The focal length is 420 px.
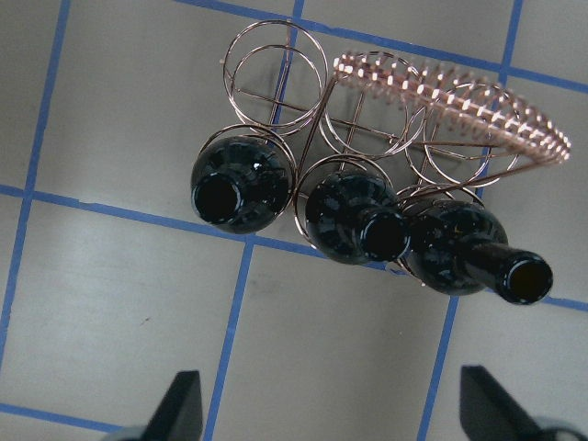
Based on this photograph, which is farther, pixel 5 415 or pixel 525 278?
pixel 5 415

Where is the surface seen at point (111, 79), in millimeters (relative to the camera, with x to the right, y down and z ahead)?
(-202, -149, 456)

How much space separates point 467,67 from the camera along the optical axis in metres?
0.469

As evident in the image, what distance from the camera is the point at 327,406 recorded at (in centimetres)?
48.1

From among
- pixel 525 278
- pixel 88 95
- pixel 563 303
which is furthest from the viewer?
pixel 563 303

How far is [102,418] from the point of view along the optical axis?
473 mm

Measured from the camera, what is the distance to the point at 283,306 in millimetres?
474

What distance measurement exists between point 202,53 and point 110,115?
0.392 ft

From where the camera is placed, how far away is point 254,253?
1.542 ft

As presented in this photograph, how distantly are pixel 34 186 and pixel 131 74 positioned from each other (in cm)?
16.0

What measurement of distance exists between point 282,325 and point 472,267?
26.4cm

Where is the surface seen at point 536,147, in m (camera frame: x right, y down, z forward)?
(0.085, -0.025, 0.153)

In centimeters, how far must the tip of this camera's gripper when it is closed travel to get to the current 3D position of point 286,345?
32.8

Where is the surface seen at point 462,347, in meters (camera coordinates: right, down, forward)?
(0.186, 0.148, 0.483)

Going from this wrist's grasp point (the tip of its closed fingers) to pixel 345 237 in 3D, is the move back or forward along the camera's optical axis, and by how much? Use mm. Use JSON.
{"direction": "forward", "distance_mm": 132}

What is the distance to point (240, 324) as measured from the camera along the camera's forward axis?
1.553 feet

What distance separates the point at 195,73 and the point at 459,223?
32.1 centimetres

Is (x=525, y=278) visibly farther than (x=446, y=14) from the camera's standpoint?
No

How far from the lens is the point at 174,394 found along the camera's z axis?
127mm

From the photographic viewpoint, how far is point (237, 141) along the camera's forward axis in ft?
0.984

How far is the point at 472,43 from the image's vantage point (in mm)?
467

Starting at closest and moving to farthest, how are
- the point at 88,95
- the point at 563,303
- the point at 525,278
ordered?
the point at 525,278
the point at 88,95
the point at 563,303

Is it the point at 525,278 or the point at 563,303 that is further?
the point at 563,303

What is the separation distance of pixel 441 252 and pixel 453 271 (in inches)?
0.61

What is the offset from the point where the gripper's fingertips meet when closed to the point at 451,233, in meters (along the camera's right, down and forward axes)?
(0.094, -0.049, 0.133)

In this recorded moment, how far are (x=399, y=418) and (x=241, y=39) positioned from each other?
1.503ft

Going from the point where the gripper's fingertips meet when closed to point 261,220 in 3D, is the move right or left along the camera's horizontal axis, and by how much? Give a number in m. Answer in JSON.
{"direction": "left", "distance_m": 0.038}
